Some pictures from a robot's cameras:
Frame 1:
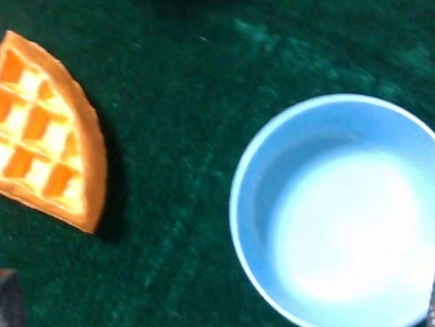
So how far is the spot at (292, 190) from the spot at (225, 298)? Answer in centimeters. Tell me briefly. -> Close to 7.4cm.
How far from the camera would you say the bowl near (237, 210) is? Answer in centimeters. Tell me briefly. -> About 26.2cm from the camera.
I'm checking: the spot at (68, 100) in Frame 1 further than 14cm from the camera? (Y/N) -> Y
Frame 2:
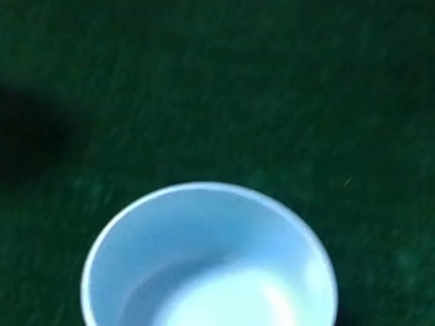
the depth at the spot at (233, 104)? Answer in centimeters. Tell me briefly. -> Looks like 48.5cm.
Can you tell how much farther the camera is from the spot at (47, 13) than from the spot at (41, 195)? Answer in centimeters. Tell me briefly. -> The gap is 8.6cm.
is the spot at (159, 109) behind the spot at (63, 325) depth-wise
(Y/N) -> Y
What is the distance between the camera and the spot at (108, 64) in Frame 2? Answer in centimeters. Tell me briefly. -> It's roughly 49.6cm from the lens.
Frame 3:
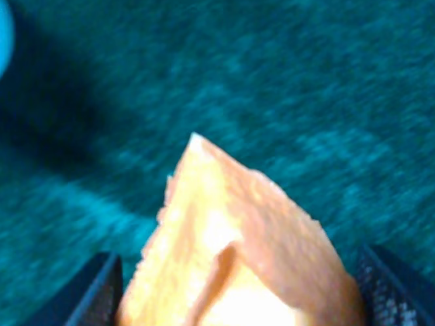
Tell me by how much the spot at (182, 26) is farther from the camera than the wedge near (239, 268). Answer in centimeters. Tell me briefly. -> 16.5cm farther.
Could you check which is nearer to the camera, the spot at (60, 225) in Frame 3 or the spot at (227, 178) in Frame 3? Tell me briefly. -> The spot at (227, 178) in Frame 3, I think.
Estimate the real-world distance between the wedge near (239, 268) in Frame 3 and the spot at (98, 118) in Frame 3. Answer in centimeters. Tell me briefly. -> Best guess: 18.2cm.
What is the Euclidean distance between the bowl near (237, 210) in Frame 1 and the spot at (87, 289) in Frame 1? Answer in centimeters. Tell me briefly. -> Estimated: 10.9cm.
